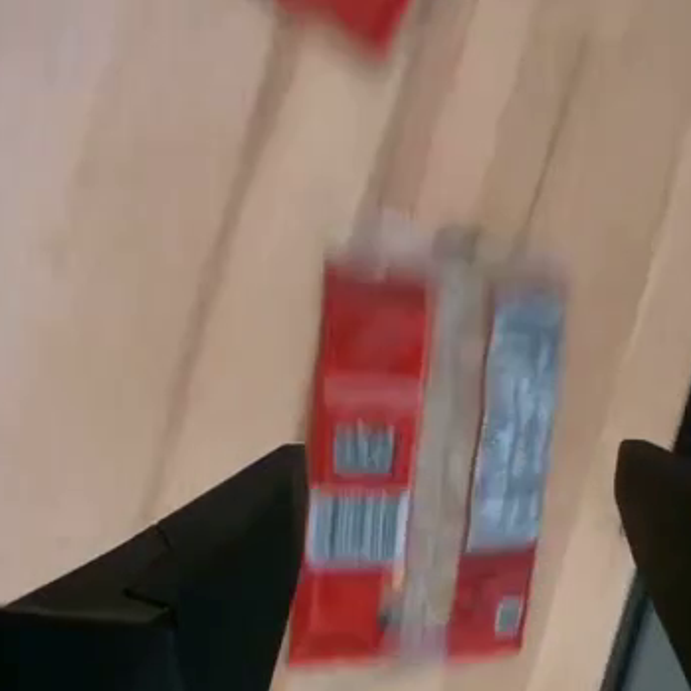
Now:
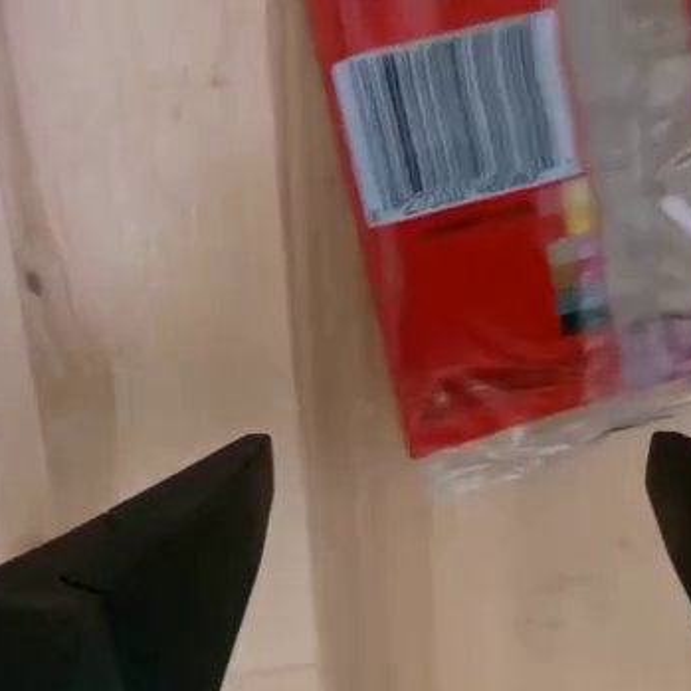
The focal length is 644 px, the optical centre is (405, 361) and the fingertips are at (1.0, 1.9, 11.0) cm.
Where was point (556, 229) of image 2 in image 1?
[387, 582]
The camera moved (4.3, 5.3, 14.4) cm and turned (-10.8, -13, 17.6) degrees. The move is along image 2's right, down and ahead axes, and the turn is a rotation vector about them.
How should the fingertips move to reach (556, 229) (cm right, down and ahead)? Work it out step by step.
In image 1: (387, 582)
Lens distortion: small
With the camera's turn undone = (387, 582) rotated by (10.8, 13, -17.6) degrees = (580, 432)
Disparity in y = 432 − 229 = 203 px
Pixels from centre = 432 − 361 = 71 px
Depth = (focal length × move down − pixels from centre × move ahead) / disparity = (644 × 5.3 − 71 × 14.4) / 203 = (3413.2 − 1022.4) / 203 = 2390.8 / 203 = 11.8 cm
Right of the camera = (x − centre x) × depth / focal length = (556 − 405) × 11.8 / 644 = 2.8 cm
Down from the camera = (y − centre y) × depth / focal length = (229 − 361) × 11.8 / 644 = -2.4 cm
From the fingertips = (right, down, depth) − fingertips = (2.8, -2.4, 11.8) − (1.0, 1.9, 11.0) = (1.8, -4.3, 0.8) cm
Between the fingers? no
